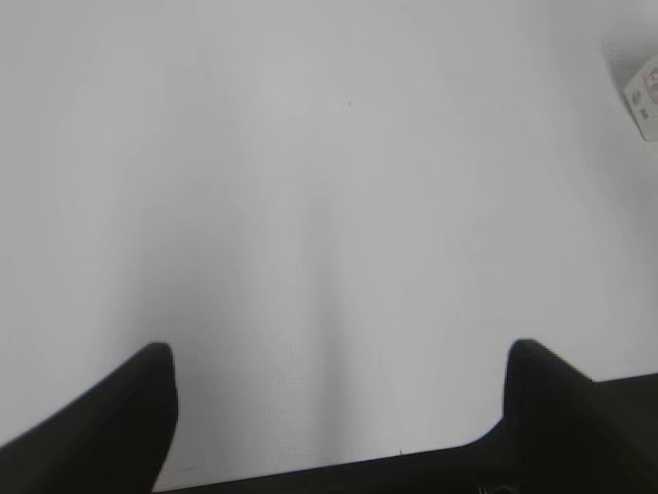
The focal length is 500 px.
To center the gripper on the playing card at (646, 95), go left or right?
right

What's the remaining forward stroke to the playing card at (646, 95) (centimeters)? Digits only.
29.5

